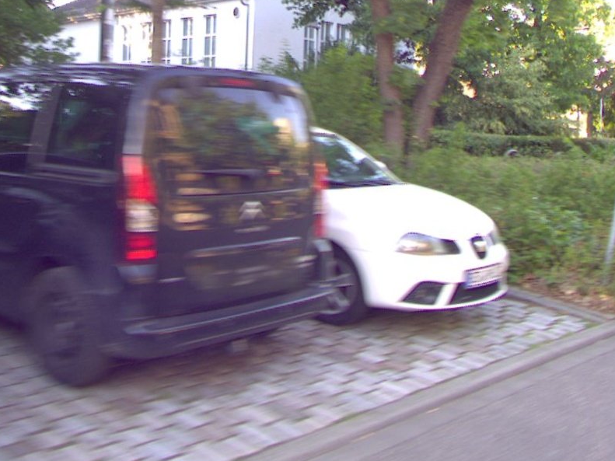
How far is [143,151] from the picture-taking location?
3.84 m

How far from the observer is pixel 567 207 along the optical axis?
30.2 ft

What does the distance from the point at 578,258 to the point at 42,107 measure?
210 inches

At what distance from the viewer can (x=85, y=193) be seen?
395cm

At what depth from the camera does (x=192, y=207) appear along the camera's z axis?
4.04 m

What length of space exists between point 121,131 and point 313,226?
153 cm

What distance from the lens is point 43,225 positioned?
4135mm

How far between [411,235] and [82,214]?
8.60ft

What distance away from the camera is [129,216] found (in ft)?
12.4

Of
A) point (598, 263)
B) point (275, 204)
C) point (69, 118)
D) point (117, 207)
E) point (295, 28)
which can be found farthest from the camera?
point (295, 28)

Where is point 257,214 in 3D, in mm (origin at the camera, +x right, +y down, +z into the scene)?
(-294, -83, 4430)

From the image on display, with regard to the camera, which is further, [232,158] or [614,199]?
[614,199]

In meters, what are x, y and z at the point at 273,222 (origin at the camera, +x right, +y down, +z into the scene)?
(-0.21, -0.04, 4.49)

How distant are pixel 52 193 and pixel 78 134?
13.7 inches

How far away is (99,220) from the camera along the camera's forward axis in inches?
153

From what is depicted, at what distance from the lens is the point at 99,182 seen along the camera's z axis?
3885 millimetres

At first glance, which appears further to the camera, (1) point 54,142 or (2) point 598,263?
(2) point 598,263

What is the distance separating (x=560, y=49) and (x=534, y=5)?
3872mm

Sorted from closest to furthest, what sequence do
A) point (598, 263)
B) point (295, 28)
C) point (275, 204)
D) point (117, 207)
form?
point (117, 207) → point (275, 204) → point (598, 263) → point (295, 28)

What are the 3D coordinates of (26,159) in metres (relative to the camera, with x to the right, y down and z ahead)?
(-1.64, -0.38, 4.32)

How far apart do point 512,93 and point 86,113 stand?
28.3 m

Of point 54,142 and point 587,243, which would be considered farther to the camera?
point 587,243

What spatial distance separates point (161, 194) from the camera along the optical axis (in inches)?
152
